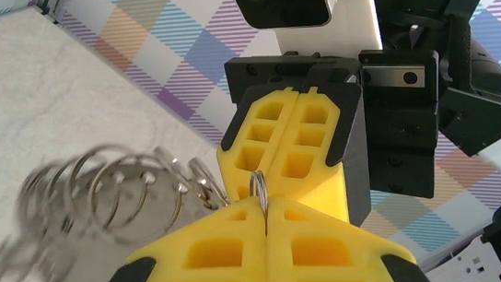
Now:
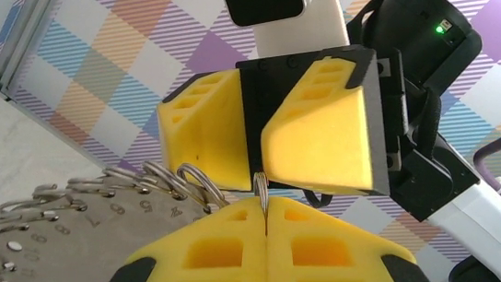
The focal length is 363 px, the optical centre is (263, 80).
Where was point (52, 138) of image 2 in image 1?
[97, 62]
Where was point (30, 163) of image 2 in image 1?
[79, 84]
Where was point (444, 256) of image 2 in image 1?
[482, 203]
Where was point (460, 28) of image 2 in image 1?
moved
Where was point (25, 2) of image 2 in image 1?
out of view
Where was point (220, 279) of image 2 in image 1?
on the gripper
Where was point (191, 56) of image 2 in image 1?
out of view
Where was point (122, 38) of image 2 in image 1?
out of view
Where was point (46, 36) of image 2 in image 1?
out of view
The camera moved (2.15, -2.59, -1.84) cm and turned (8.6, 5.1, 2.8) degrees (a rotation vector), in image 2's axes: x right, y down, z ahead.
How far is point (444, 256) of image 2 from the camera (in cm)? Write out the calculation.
In image 1: (482, 203)
Lens distortion: small
With the camera's turn undone = (482, 203) rotated by (-8.6, -5.1, -2.8) degrees = (459, 249)
Shift in x = 459 - 444 = 15 px
Pixels from centre = 459 - 263 = 196 px
Depth = (focal length × move right - pixels from centre × move ahead) / shift = (363 × 2.15 - 196 × (-1.84)) / 15 = (780.45 - (-360.64)) / 15 = 1141.09 / 15 = 76.1 cm
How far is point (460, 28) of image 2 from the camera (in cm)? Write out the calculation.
In image 1: it moved, so can't triangulate
Estimated depth ≈ 22.7 cm
